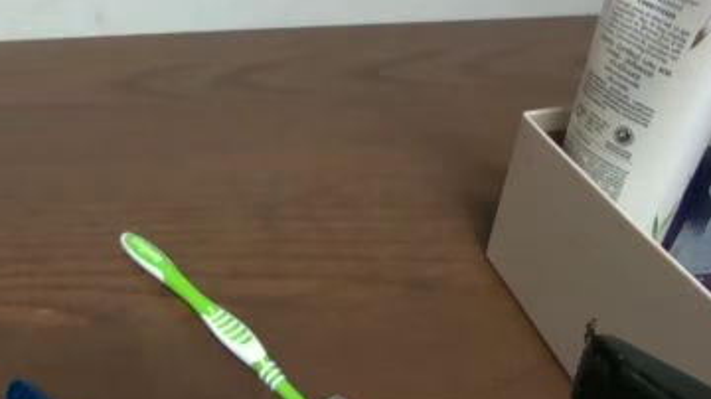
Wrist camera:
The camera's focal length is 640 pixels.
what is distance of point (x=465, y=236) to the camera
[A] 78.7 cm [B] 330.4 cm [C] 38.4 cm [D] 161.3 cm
C
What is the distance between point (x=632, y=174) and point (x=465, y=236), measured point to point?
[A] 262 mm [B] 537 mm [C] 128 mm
C
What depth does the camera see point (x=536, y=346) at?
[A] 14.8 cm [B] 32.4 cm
B
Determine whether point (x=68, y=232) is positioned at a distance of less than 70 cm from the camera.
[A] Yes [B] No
A
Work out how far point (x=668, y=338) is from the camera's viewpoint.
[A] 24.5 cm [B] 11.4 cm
A
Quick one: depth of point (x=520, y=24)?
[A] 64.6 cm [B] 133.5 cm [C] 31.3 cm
A
